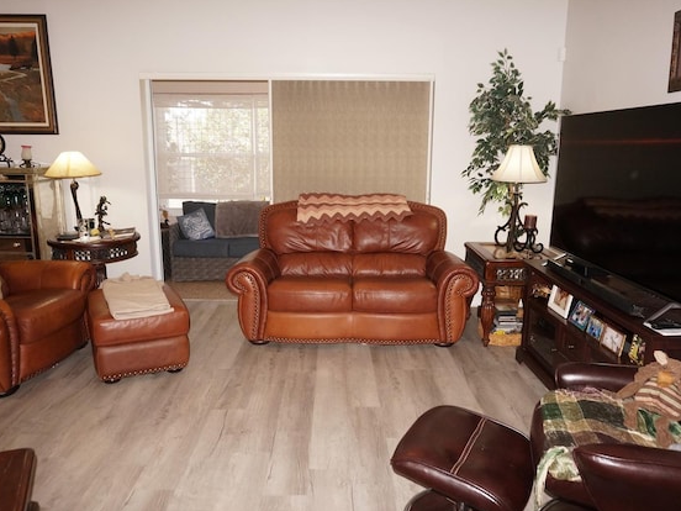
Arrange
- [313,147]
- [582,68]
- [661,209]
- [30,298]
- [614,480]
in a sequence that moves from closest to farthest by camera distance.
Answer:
1. [614,480]
2. [661,209]
3. [30,298]
4. [582,68]
5. [313,147]

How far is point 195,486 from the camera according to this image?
7.37 ft

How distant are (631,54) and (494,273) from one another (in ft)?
5.50

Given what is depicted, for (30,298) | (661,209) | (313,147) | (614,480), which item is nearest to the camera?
(614,480)

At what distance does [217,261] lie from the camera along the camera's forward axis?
221 inches

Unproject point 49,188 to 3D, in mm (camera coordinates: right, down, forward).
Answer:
(-2582, -598, 4601)

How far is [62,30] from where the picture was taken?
4.56m

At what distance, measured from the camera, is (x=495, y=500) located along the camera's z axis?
1627 mm

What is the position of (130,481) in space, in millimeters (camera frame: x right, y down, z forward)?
(-926, 996, 2276)

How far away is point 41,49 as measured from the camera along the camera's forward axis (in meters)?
4.57

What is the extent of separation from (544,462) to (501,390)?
4.79 feet

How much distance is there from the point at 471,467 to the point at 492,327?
231cm

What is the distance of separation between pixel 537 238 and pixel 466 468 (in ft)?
11.6

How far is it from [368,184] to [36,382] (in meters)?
3.09

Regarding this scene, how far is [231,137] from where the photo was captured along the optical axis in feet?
22.2

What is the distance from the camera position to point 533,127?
4055mm

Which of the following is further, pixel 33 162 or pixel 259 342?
pixel 33 162

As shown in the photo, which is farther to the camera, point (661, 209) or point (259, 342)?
point (259, 342)

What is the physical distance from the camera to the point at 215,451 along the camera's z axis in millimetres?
2509

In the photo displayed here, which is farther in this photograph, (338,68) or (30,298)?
(338,68)

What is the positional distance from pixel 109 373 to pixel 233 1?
322 centimetres

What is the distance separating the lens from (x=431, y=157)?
473cm

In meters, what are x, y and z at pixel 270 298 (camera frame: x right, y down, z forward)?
(-0.50, 0.31, 3.72)
